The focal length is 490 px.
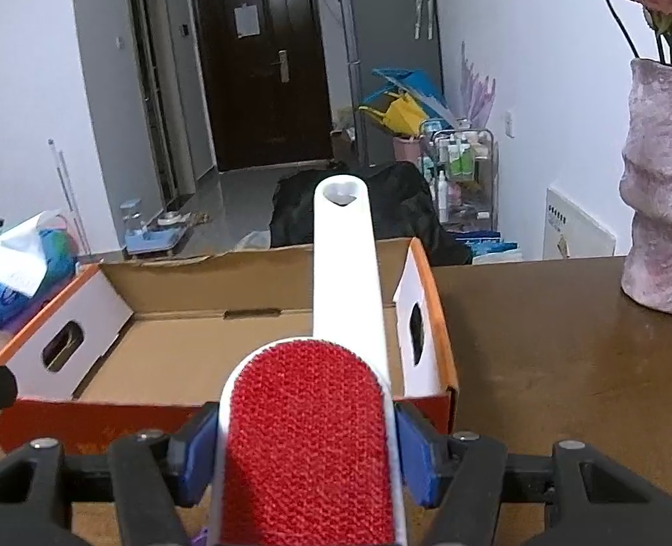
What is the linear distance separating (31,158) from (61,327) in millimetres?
2700

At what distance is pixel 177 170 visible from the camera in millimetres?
3862

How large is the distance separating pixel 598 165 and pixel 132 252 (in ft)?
8.363

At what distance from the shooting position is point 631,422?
29.6cm

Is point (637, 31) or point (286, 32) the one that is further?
point (286, 32)

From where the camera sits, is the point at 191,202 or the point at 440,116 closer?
the point at 440,116

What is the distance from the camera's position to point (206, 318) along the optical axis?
1.622ft

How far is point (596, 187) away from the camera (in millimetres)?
1078

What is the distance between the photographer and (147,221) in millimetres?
3223

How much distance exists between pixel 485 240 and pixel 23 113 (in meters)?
2.606

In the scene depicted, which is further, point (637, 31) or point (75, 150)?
point (75, 150)

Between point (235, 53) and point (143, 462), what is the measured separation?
485.6cm

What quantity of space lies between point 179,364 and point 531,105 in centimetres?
144.8

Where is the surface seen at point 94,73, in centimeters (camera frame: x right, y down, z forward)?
(-140.0, -119.9, 244.9)

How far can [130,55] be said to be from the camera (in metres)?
2.969

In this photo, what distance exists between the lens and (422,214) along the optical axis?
1488 mm

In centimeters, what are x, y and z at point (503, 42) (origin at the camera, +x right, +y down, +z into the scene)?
(63.5, -86.7, 161.1)

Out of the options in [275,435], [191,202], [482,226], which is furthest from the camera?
[191,202]

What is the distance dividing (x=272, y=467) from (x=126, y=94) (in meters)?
3.358

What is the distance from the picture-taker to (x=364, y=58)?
275.2 centimetres

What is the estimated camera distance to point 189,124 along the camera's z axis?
4142mm

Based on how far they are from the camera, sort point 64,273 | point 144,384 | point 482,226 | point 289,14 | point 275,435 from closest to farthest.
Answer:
point 275,435 < point 144,384 < point 64,273 < point 482,226 < point 289,14

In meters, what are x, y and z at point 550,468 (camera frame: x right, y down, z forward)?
(0.043, 0.038, 0.085)
